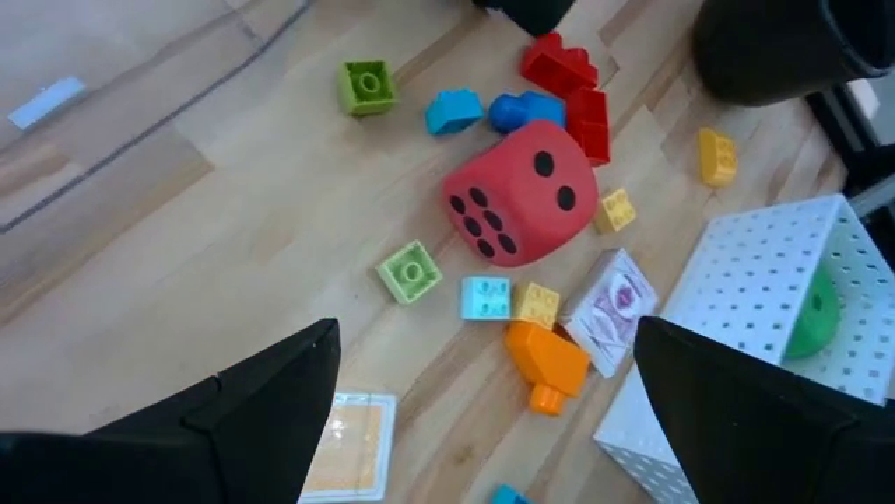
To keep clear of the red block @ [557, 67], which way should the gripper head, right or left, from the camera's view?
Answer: Left
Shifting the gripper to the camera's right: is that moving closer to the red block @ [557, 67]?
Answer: Yes
